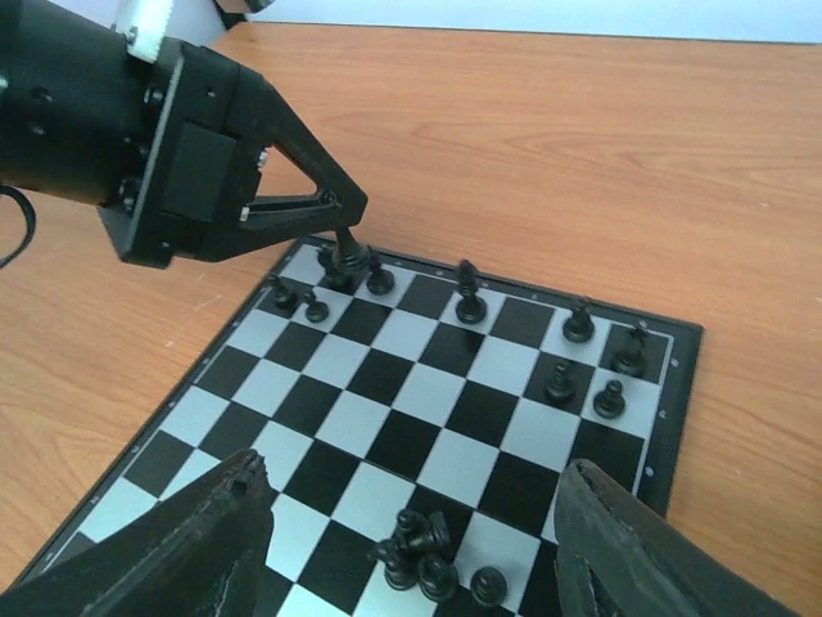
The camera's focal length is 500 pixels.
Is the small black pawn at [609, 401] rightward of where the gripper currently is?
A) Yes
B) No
A
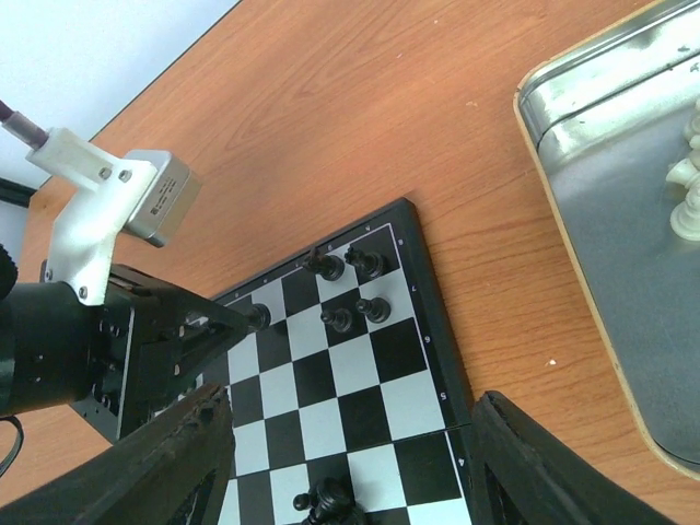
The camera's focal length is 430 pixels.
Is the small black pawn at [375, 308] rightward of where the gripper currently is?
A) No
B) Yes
B
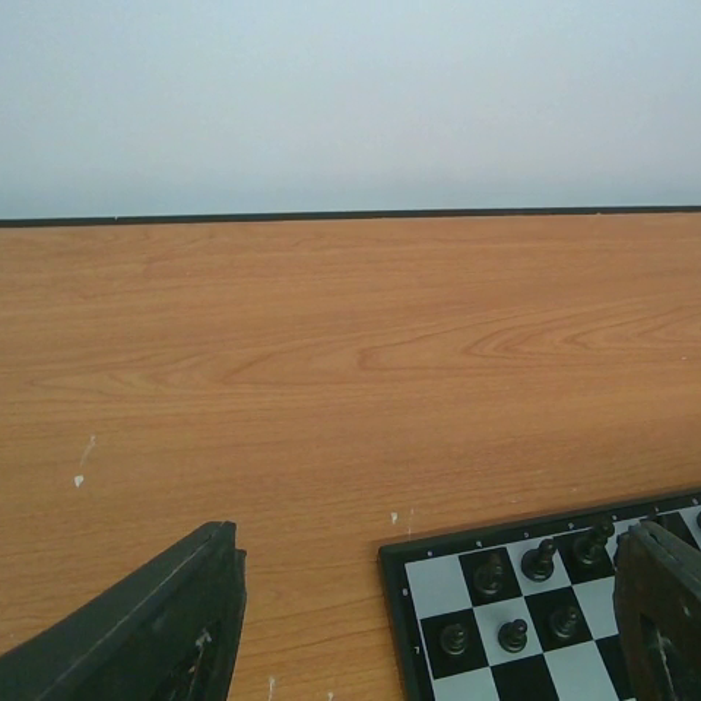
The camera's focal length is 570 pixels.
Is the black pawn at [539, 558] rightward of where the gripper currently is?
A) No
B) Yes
B
